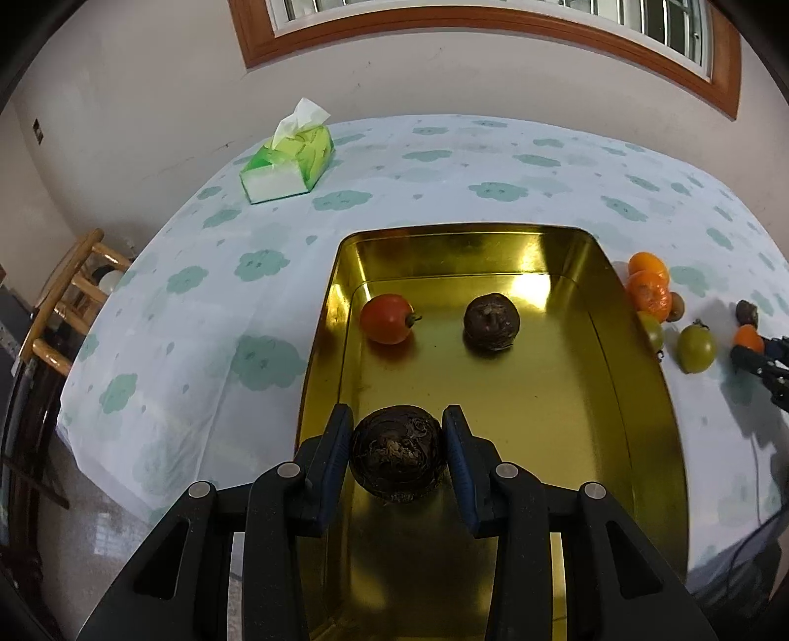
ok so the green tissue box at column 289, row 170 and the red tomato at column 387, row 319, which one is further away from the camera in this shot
the green tissue box
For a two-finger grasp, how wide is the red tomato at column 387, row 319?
about 3.2 centimeters
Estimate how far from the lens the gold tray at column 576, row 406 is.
about 15.6 centimeters
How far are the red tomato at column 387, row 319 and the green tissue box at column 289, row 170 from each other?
about 26.6 centimeters
